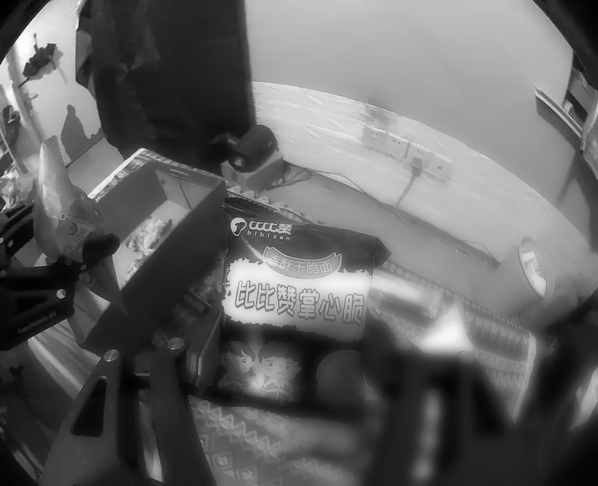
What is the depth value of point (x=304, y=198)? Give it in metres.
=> Around 0.966m.
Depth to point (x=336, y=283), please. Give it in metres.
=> Around 0.090m.
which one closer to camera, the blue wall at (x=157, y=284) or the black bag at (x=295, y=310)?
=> The black bag.
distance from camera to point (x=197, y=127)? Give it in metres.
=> Around 0.726m.
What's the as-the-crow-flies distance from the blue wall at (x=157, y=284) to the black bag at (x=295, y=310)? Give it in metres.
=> Around 0.247m.
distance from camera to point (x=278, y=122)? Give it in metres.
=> Around 0.900m.
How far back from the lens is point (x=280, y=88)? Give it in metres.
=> Around 0.763m.
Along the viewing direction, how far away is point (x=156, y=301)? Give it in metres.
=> Around 0.271m.
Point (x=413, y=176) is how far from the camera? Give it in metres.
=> Around 0.731m.
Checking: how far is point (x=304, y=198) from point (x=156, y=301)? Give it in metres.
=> Around 0.783m.
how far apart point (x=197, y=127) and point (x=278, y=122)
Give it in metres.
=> Around 0.351m.
